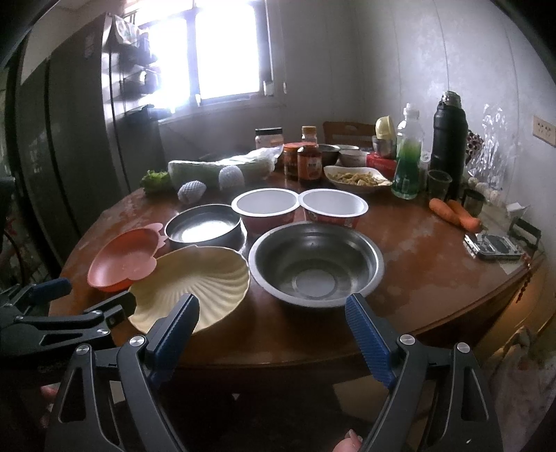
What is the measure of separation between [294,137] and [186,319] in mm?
1543

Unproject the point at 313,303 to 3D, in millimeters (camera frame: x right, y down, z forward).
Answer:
(33, 54, 172)

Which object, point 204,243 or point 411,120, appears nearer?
point 204,243

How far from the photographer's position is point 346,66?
114.8cm

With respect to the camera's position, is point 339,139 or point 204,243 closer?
point 204,243

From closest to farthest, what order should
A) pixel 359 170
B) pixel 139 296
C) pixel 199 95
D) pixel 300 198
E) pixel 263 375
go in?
pixel 263 375 → pixel 139 296 → pixel 300 198 → pixel 359 170 → pixel 199 95

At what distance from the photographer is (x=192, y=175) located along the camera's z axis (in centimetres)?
52.2

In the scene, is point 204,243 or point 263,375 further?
point 204,243

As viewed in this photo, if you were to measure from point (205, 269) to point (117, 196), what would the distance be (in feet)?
3.090

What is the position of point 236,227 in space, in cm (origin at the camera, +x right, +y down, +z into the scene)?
(-5.9, -1.7, 33.3)

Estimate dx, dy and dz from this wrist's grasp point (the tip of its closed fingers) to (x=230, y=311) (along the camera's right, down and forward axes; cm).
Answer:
(-4.3, 3.3, 6.5)

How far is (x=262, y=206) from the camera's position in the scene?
0.380m

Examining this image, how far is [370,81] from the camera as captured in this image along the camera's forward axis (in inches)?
43.37

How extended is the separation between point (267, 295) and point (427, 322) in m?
0.189

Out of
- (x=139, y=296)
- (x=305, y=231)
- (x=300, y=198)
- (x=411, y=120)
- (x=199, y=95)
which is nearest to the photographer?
(x=139, y=296)

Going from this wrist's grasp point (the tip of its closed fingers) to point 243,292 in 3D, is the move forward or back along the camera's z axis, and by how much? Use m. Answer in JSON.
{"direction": "forward", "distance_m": 0.085}

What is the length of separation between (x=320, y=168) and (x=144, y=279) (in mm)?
449

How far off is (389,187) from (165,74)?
168.4cm

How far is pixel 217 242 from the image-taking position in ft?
1.020

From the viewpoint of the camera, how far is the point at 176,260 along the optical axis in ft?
0.884

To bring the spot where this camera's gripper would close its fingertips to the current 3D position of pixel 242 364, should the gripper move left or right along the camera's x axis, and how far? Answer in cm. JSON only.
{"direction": "left", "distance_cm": 3.0}

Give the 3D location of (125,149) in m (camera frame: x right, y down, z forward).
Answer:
(-0.776, -0.459, 0.855)

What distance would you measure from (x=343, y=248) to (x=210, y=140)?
1.423 meters

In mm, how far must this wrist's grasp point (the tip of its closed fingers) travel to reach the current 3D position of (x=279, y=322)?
92

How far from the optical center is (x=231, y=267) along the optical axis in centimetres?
26.3

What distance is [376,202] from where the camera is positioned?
1.418 ft

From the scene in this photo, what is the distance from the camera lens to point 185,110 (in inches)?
49.12
